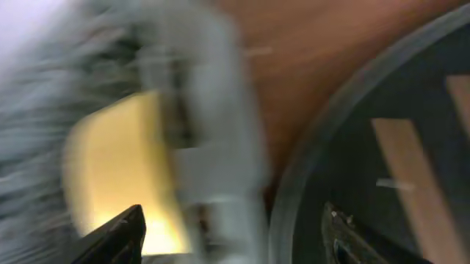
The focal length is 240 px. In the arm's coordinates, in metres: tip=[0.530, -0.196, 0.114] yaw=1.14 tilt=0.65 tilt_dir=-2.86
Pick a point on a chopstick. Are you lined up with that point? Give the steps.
Chopstick: at (411, 172)
Going straight down, the gripper lands at: (290, 180)
Offset right in the image ≈ 0.078 m
Offset up in the image ≈ 0.010 m
Image right, in the arm's axes = (cos(yaw), sin(yaw)) = (cos(1.14), sin(1.14)) = (0.418, 0.909)
Image up, in the arm's axes = (-sin(yaw), cos(yaw)) = (-0.909, 0.418)
Move = offset right × image right + offset up × image up = 0.078 × (0.418, 0.909) + 0.010 × (-0.909, 0.418) = (0.024, 0.075) m
Target = tip + move = (0.530, -0.196) + (0.024, 0.075) = (0.554, -0.121) m
Distance to move = √(0.024² + 0.075²) = 0.079 m
Lined up (within 0.02 m)? 0.079 ≥ 0.02, so no
